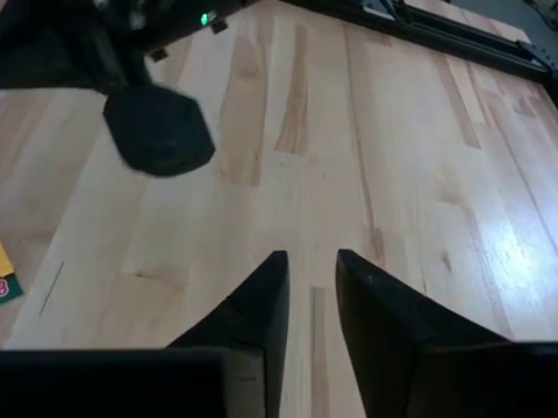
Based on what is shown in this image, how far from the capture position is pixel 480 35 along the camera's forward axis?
23.38 inches

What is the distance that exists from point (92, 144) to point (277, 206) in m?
0.15

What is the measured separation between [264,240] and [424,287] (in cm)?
13.6

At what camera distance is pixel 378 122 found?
41.6cm

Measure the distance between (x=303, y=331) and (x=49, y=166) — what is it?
0.22 m

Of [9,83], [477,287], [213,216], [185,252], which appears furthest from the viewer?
[477,287]

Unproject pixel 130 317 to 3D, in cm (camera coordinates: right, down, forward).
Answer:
(-9.0, 6.6, 23.1)

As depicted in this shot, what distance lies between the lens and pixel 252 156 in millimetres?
335

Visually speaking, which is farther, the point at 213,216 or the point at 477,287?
the point at 477,287

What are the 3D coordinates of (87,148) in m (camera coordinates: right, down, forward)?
(-0.147, -0.047, 0.291)

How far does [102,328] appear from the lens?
223 mm

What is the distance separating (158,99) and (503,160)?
16.41 inches

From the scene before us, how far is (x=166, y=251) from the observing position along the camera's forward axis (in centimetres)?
26.2

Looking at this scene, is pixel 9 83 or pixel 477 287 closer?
pixel 9 83

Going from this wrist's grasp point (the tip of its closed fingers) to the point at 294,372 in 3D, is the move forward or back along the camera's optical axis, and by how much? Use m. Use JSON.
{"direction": "forward", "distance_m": 0.130}

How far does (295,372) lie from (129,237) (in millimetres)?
142

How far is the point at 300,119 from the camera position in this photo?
38.1cm

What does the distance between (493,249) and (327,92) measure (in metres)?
0.23

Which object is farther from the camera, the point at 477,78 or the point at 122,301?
the point at 477,78

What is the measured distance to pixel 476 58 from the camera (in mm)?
569

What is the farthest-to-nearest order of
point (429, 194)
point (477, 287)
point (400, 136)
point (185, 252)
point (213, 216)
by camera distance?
point (400, 136)
point (429, 194)
point (477, 287)
point (213, 216)
point (185, 252)

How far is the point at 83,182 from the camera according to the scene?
0.897 feet

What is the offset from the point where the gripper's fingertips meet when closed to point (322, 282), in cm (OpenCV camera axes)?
(2.1, 3.7, 17.3)

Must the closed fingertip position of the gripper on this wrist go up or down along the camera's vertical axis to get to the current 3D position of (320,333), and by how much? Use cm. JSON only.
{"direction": "down", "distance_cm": 6.8}

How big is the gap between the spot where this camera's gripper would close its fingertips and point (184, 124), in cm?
11.8

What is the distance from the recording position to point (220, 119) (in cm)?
35.0

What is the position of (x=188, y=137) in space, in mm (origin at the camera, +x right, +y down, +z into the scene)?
(-46, -36, 193)
